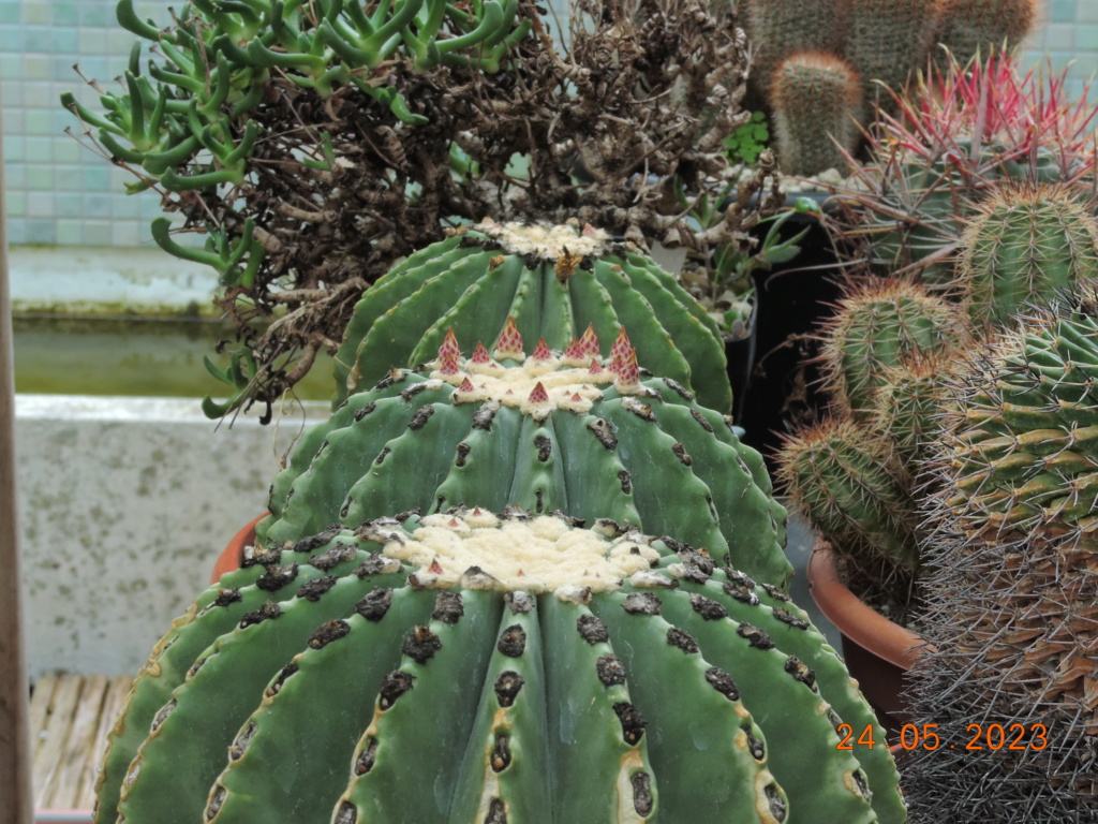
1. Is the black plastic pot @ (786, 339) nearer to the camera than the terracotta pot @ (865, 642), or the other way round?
The terracotta pot sits closer.
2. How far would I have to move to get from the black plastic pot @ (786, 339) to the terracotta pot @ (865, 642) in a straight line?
approx 0.332m
